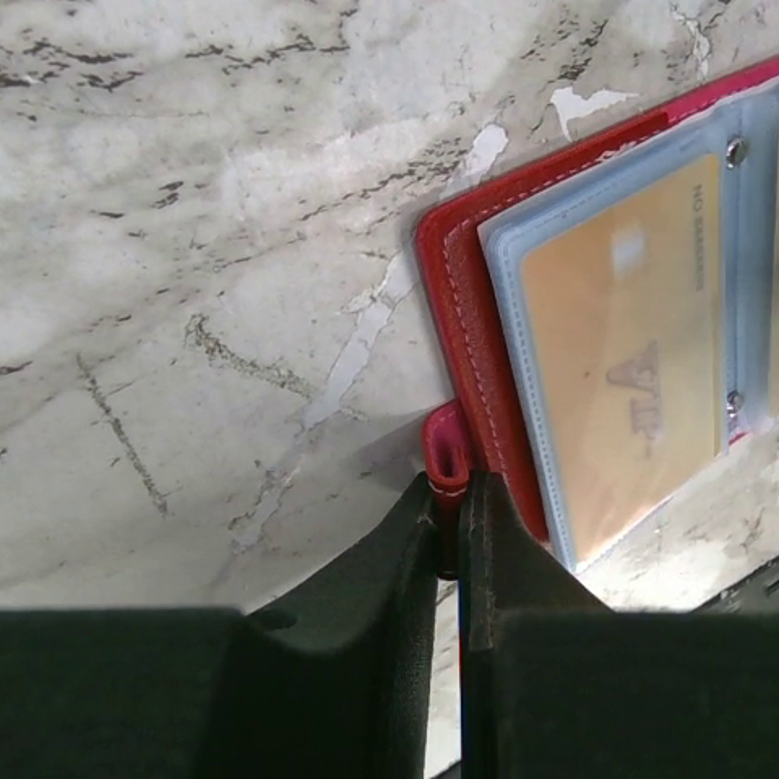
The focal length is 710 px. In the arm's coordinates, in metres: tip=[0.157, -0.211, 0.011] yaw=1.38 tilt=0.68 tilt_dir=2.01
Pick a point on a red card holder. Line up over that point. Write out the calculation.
Red card holder: at (479, 421)
Where the gripper would land: (445, 476)
Gap right in the image ~ 0.005 m
Gap up in the image ~ 0.015 m
Image right, in the arm's axes = (cos(yaw), sin(yaw)) = (cos(1.38), sin(1.38)) = (0.190, 0.982)
Image up, in the arm's axes = (-sin(yaw), cos(yaw)) = (-0.982, 0.190)
Move = gap right * image right + gap up * image up = 0.005 * (0.190, 0.982) + 0.015 * (-0.982, 0.190) = (-0.014, 0.008) m
New position = tip + move = (0.157, -0.211) + (-0.014, 0.008) = (0.143, -0.203) m
Distance to move = sqrt((-0.014)**2 + 0.008**2) = 0.016 m
Lined up before the move (within 0.02 m)? 0.016 < 0.02, so yes
